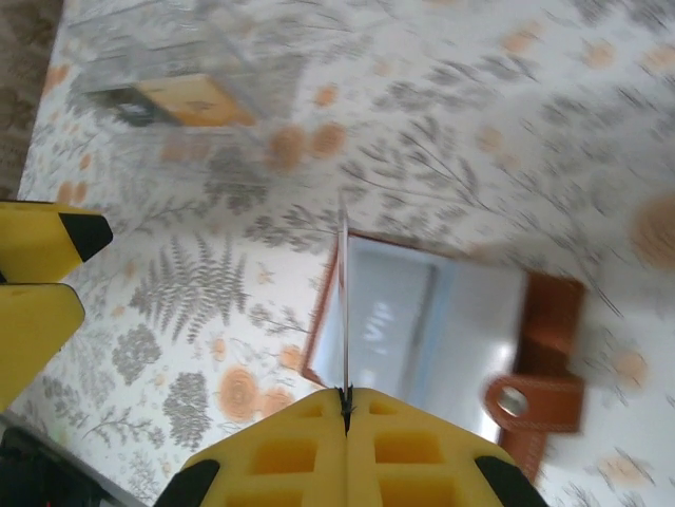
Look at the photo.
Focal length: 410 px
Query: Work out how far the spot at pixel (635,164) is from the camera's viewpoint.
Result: 20.4 cm
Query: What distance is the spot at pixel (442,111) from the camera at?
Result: 26.5 cm
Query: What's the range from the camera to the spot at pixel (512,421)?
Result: 16.4 cm
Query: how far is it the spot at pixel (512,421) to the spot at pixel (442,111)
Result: 18.8 cm
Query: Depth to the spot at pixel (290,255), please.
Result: 31.0 cm
